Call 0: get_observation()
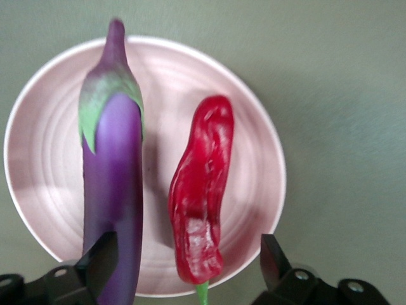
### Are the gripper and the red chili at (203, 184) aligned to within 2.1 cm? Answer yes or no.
no

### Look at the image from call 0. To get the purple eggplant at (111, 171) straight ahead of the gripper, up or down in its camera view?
That's a move up.

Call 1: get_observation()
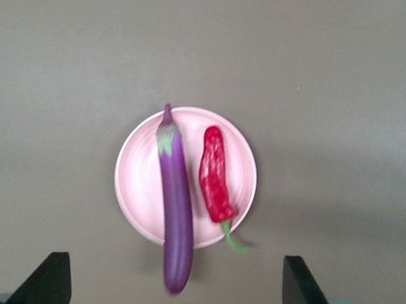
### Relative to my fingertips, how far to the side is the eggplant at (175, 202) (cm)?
Roughly 2.2 cm left.

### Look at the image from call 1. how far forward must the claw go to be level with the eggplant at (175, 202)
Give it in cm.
About 31.3 cm along the axis.

